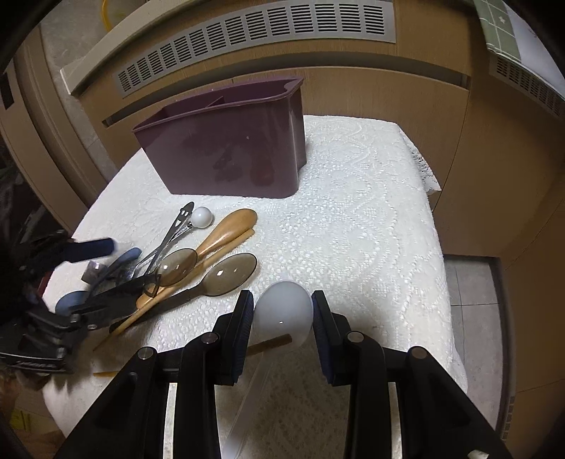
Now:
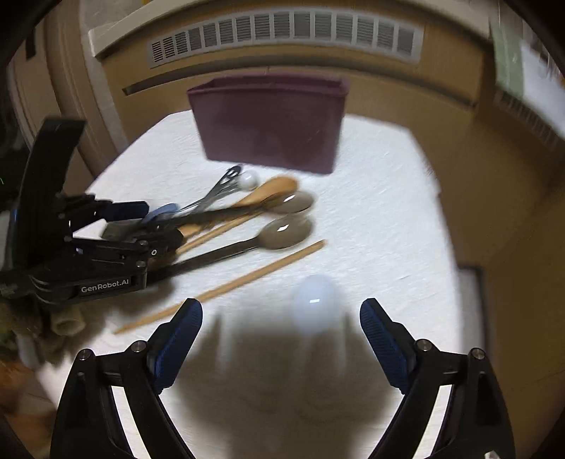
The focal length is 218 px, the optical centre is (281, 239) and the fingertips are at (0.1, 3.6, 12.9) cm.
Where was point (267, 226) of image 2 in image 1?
[210, 271]
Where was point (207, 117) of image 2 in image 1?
[159, 152]
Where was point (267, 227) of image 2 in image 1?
[210, 271]
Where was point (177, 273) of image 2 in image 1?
[134, 328]
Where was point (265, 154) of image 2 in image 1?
[226, 180]
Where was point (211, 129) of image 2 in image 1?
[167, 163]
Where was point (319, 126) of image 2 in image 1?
[272, 140]
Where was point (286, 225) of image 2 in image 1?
[223, 269]
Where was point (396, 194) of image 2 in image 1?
[377, 207]
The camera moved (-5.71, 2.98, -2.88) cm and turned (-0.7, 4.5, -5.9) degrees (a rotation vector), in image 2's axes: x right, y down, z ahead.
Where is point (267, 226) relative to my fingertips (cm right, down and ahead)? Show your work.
Same point in image 1: (210, 271)
Lens distortion: small
Without the rotation = (210, 271) rotated by (0.7, -4.5, 5.9) degrees = (188, 261)
Parallax in x = 188 - 267 = -79 px
Pixels from centre = 188 - 281 = -93 px
Depth = (focal length * move right - pixels from centre * move ahead) / parallax = (218 * (-5.71) - (-93) * (-2.88)) / (-79) = (-1244.78 - 267.84) / (-79) = -1512.62 / (-79) = 19.1 cm
Right of the camera = (x - centre x) * depth / focal length = (267 - 281) * 19.1 / 218 = -1.2 cm
Down from the camera = (y - centre y) * depth / focal length = (226 - 239) * 19.1 / 218 = -1.1 cm
Offset = (right, down, depth) - fingertips = (-1.2, -1.1, 19.1) - (0.1, 3.6, 12.9) = (-1.3, -4.7, 6.2) cm
Would the fingertips close on that exact spot? no
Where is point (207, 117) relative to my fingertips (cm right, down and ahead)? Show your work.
Same point in image 1: (159, 152)
Lens distortion: too large to triangulate
Estimated depth ≈ 21.7 cm
Right of the camera ≈ -8.7 cm
Down from the camera ≈ -14.4 cm
Offset = (right, down, depth) - fingertips = (-8.7, -14.4, 21.7) - (0.1, 3.6, 12.9) = (-8.8, -18.0, 8.8) cm
Would the fingertips close on that exact spot? no
